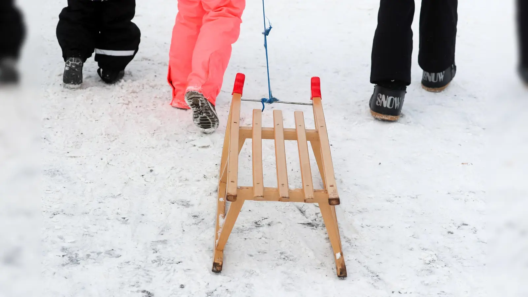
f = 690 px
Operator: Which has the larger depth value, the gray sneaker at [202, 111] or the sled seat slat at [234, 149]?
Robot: The gray sneaker.
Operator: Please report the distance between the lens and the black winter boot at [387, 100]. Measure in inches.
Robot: Approximately 115.8 in.
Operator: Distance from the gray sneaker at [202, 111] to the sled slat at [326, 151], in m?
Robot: Approximately 0.678 m.
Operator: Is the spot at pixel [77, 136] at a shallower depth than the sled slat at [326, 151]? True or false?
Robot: False.
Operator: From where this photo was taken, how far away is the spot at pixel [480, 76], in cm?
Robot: Approximately 341.0 cm.
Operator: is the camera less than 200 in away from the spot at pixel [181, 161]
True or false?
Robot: True.
